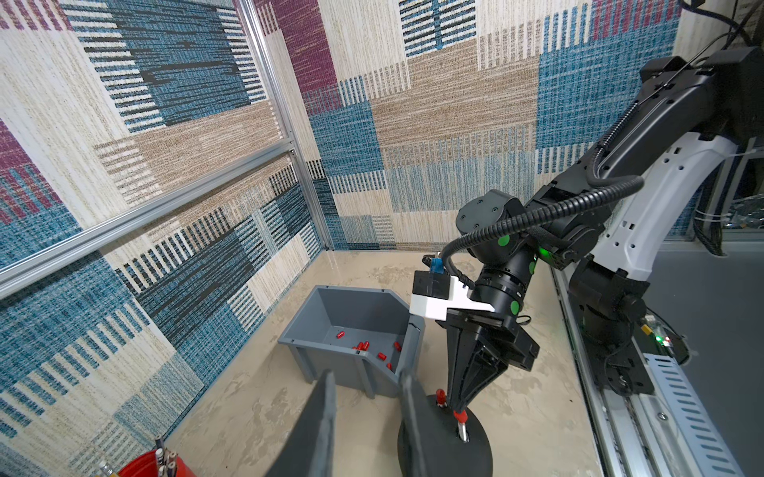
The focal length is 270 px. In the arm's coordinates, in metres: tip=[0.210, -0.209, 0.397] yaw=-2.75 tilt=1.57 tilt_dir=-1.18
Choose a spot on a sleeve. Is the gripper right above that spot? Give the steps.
Sleeve: at (457, 414)
Going straight down, the gripper lands: below the image
Gap right in the image ≈ 0.036 m
Gap up in the image ≈ 0.127 m
Image right, in the arm's axes = (cos(yaw), sin(yaw)) = (cos(-2.75), sin(-2.75)) = (-0.924, -0.382)
Image up, in the arm's axes = (-sin(yaw), cos(yaw)) = (0.382, -0.924)
Move = gap right × image right + gap up × image up = 0.036 × (-0.924, -0.382) + 0.127 × (0.382, -0.924) = (0.015, -0.131) m
Target = tip + move = (0.210, -0.209) + (0.015, -0.131) = (0.225, -0.340) m
Length of the move = √(0.015² + (-0.131)²) = 0.132 m
Lined up (within 0.02 m)? 0.132 ≥ 0.02, so no
